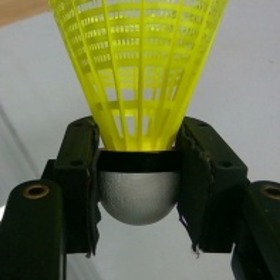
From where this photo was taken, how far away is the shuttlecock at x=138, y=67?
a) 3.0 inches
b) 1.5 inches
a) 3.0 inches
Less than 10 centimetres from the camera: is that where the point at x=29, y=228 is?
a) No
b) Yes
b) Yes
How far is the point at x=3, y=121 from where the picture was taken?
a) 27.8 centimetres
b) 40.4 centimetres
a) 27.8 centimetres
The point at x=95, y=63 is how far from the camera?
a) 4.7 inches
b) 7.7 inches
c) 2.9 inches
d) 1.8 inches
c) 2.9 inches
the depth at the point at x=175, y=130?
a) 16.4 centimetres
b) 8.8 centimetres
b) 8.8 centimetres
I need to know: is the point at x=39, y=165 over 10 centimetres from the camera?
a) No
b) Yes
b) Yes
